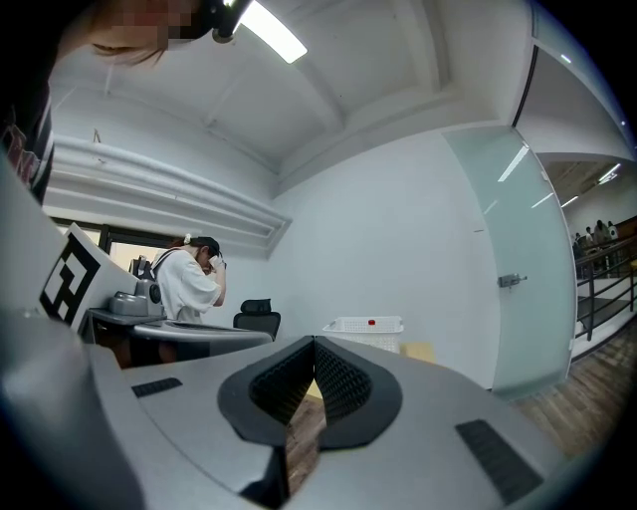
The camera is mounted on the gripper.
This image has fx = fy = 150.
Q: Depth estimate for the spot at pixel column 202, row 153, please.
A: The spot at pixel column 202, row 153 sits about 1281 millimeters away.
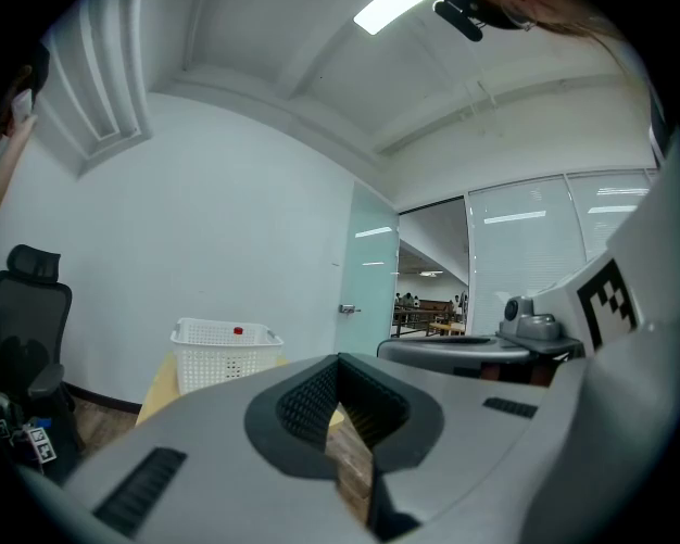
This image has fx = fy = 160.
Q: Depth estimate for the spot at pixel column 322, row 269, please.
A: The spot at pixel column 322, row 269 sits about 1462 millimeters away.
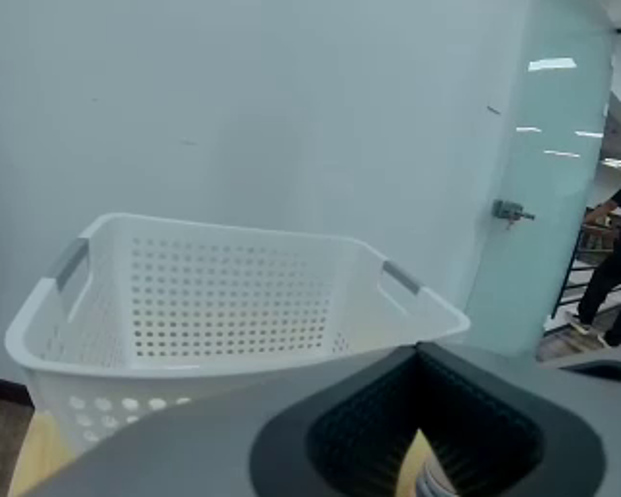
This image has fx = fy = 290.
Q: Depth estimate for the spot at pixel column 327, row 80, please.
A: The spot at pixel column 327, row 80 sits about 784 millimeters away.
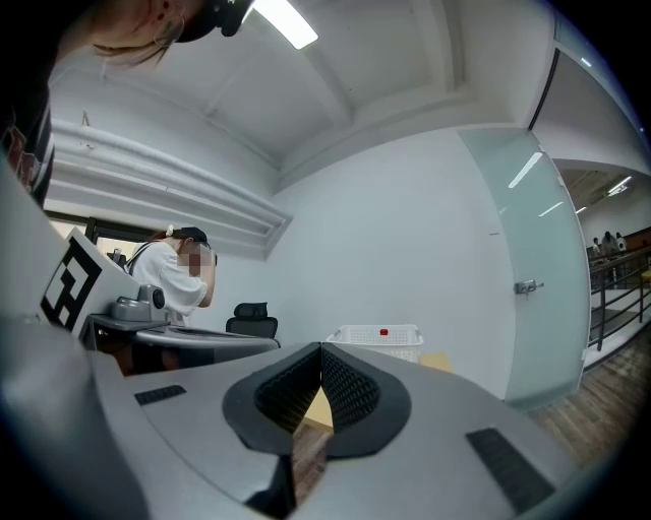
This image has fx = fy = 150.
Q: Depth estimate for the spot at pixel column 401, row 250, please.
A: The spot at pixel column 401, row 250 sits about 1119 millimeters away.
